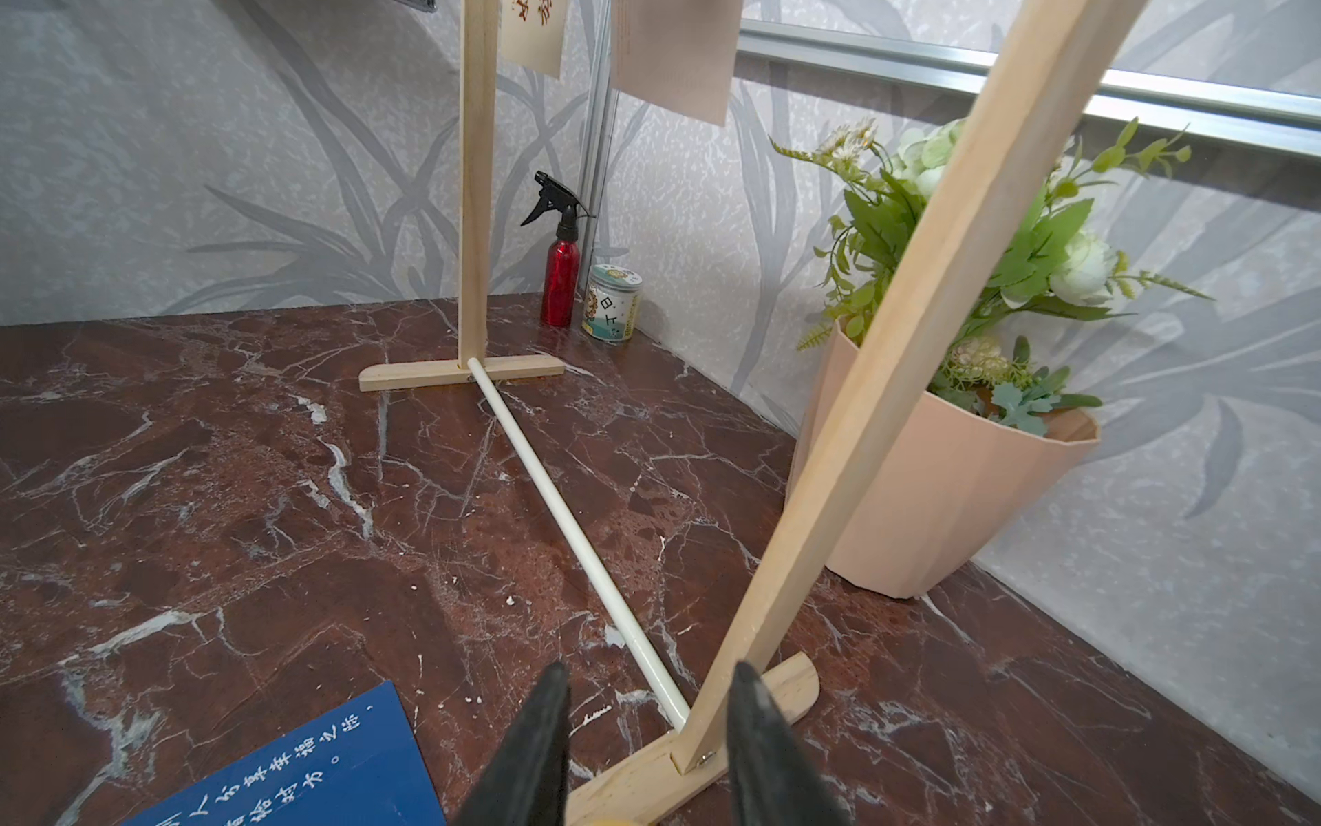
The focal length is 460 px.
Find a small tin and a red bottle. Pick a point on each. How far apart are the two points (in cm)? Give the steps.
Small tin: at (612, 299), depth ≈ 67.5 cm
Red bottle: at (557, 199), depth ≈ 63.3 cm
Gap in the image plane ≈ 13.9 cm
Depth gap = 67.5 - 63.3 = 4.2 cm
Total distance = √(gap in the image plane² + depth gap²) = √(13.9² + 4.2²) = 14.5 cm
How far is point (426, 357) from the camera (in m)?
0.549
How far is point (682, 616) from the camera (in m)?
0.350
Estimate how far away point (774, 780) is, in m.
0.064
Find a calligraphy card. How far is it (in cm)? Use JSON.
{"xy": [341, 769], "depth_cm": 22.9}
